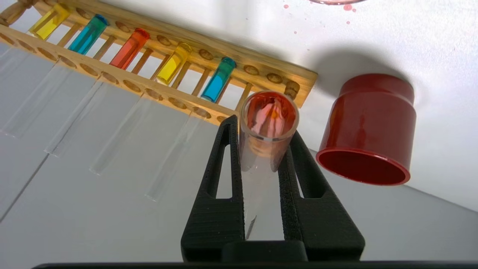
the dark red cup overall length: 11.5 centimeters
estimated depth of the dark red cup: 20.7 centimeters
